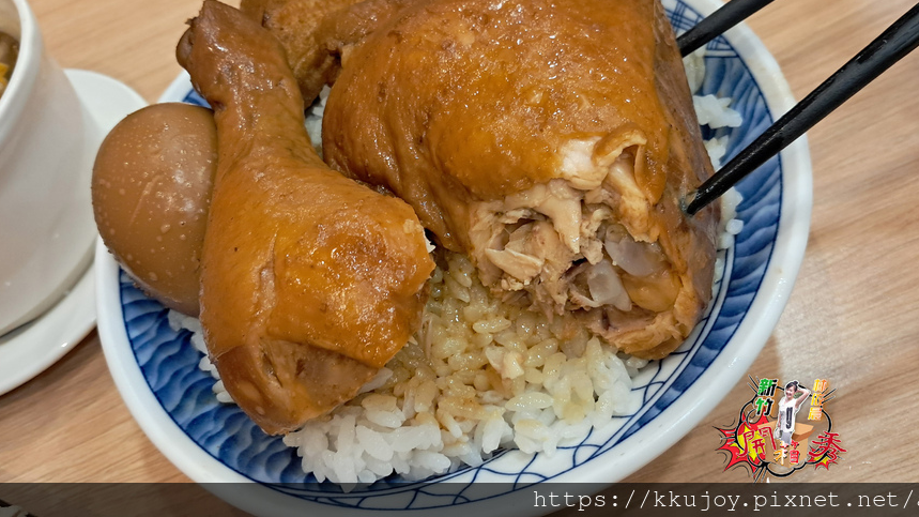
From the camera, how far is the bowl rim @ <726, 358>? Measure in centimeters.
Answer:
22.5 cm
I want the depth gap: how far behind the braised chicken drumstick @ <292, 242> is the surface at <186, 264>? Measure in centimeters.
Answer:
4.3 cm
What's the z-distance of the surface at <536, 109> from the camera? Measure in centimeters.
Answer:
22.5 cm
how far away is the brown egg surface @ <158, 198> from the camera in this shot
Measure in centimeters.
Answer:
26.8 cm
The surface at <439, 119> — depth? Measure in centimeters.
Answer:
23.6 cm
